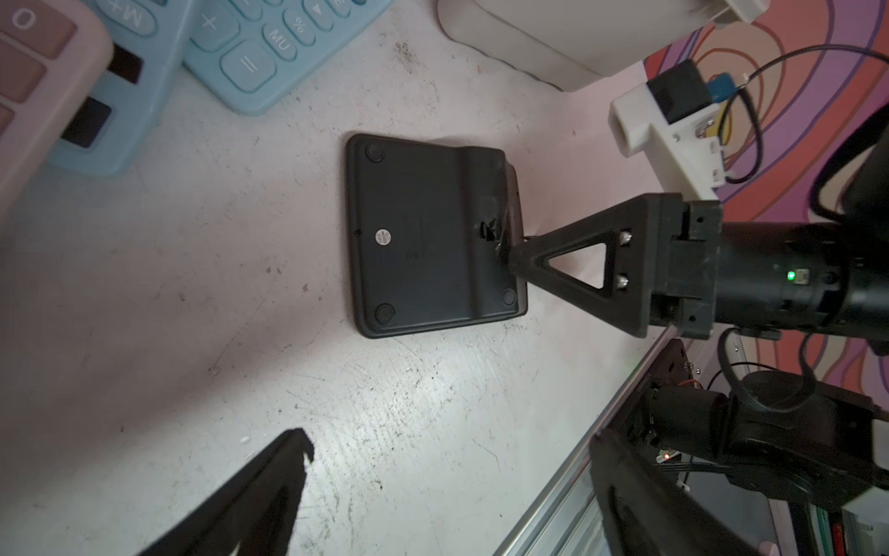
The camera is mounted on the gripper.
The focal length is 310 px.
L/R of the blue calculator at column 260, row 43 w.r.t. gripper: Left.
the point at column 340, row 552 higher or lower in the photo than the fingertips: Lower.
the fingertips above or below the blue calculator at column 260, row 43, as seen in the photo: Below.
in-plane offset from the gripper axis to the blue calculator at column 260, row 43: Left by 9.5 centimeters; up by 11.5 centimeters.
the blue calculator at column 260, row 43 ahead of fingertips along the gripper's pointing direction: 13.0 centimeters.
